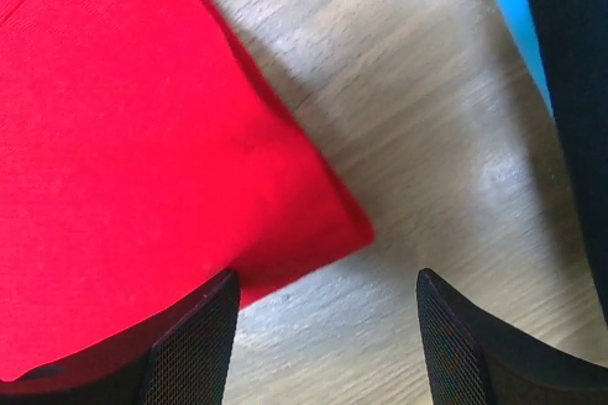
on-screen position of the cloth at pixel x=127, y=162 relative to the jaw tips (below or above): above
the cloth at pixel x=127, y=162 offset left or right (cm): left 6.2
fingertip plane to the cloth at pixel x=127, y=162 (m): 0.030
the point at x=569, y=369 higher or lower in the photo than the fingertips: lower
